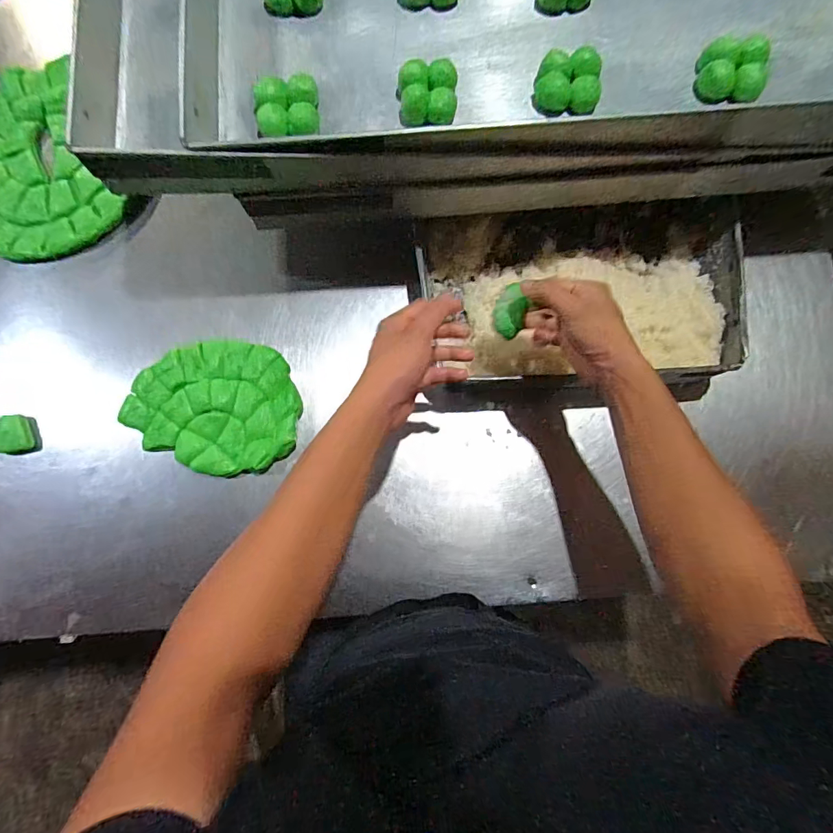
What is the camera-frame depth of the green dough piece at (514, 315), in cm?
46.7
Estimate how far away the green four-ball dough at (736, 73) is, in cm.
46.9
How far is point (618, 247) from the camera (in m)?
0.518
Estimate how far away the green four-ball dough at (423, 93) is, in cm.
47.1
